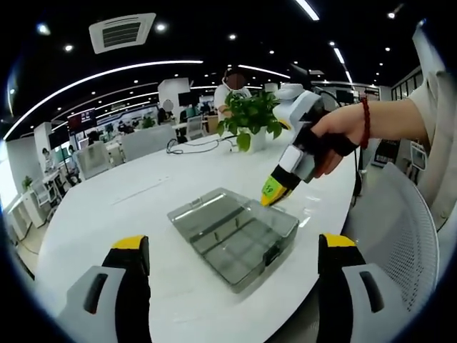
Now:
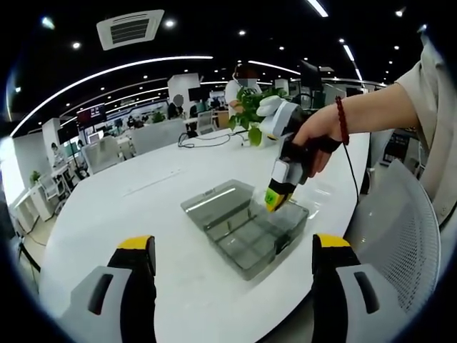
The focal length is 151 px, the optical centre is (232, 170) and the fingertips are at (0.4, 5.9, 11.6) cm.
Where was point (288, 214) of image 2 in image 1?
[278, 223]
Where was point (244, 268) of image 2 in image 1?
[232, 282]
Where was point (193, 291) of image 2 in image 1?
[181, 304]
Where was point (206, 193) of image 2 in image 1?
[193, 202]
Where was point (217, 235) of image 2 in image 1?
[204, 247]
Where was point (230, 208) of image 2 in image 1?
[218, 218]
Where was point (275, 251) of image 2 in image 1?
[265, 263]
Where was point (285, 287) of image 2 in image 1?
[275, 300]
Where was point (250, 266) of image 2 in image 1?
[239, 280]
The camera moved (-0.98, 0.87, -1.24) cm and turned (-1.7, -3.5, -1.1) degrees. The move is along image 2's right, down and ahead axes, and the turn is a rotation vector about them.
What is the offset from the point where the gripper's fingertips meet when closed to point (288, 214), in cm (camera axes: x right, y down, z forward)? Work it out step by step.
Same point in image 1: (278, 223)
Lens distortion: small
Corrected for the turn = (278, 223) rotated by (1.7, 3.5, 1.1) degrees = (287, 220)
Disparity in y = 220 - 214 = 6 px, too small to triangulate
Depth by eye ≈ 28.6 cm
Right of the camera ≈ 11.6 cm
Down from the camera ≈ 8.9 cm
From the fingertips = (right, down, depth) - fingertips = (11.6, 8.9, 28.6) - (0.4, 5.9, 11.6) = (11.2, 3.0, 17.0) cm
Between the fingers? no
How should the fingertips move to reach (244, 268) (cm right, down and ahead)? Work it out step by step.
Same point in image 1: (232, 282)
Lens distortion: too large to triangulate
Depth by eye ≈ 16.5 cm
Right of the camera ≈ 1.6 cm
Down from the camera ≈ 12.6 cm
From the fingertips = (right, down, depth) - fingertips = (1.6, 12.6, 16.5) - (0.4, 5.9, 11.6) = (1.2, 6.7, 4.9) cm
Between the fingers? no
